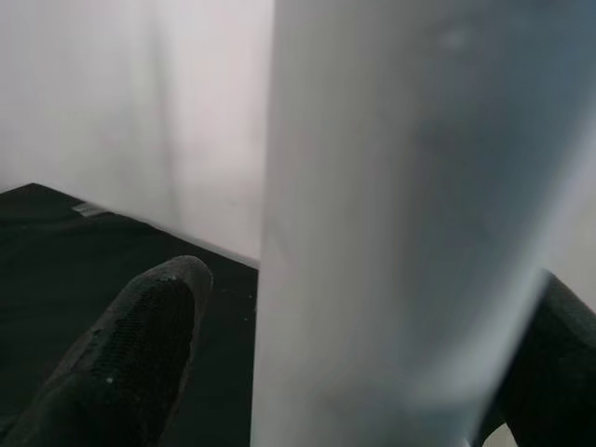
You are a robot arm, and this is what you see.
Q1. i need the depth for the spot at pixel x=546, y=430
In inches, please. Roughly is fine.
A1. 3 inches

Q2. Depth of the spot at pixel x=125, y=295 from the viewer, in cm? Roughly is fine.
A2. 8 centimetres

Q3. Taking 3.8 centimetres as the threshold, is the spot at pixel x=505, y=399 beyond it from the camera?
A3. yes

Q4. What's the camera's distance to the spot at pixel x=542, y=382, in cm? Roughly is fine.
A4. 7 centimetres

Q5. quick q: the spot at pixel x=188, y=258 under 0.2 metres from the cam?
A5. yes

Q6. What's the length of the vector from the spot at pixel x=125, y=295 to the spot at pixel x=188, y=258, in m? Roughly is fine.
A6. 0.02 metres

